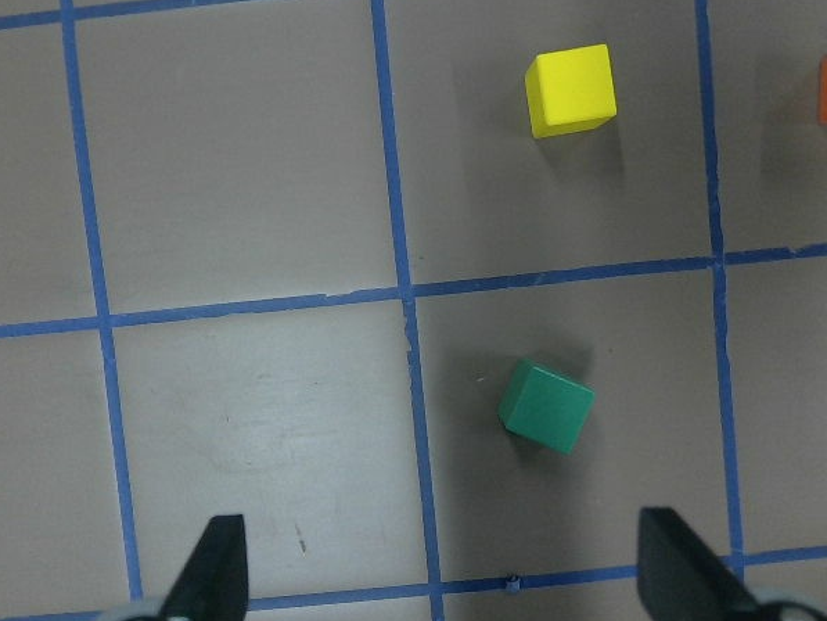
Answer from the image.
1. Left or right of the claw is the green block @ (545, 406)?
right
2. Does the yellow block @ (570, 88) sit on the left-hand side of the gripper in this picture?
no
3. To aim straight at the yellow block @ (570, 88), how far up or down in the gripper frame should the gripper travel?
up by 16.8 centimeters
